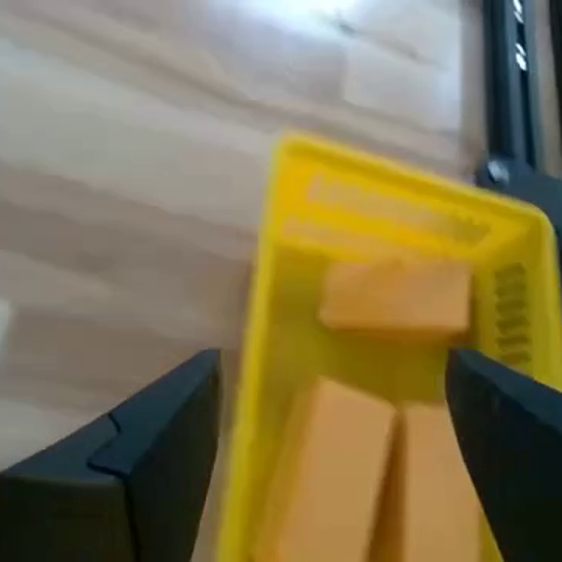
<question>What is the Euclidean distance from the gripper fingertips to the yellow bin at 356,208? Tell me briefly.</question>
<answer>9.6cm in a straight line.</answer>
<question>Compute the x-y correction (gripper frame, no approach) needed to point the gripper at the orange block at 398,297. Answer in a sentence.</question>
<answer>You'd move 3.2cm to the right and 2.0cm down.</answer>
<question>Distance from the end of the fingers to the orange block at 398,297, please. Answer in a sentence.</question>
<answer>It measures 9.8cm.</answer>
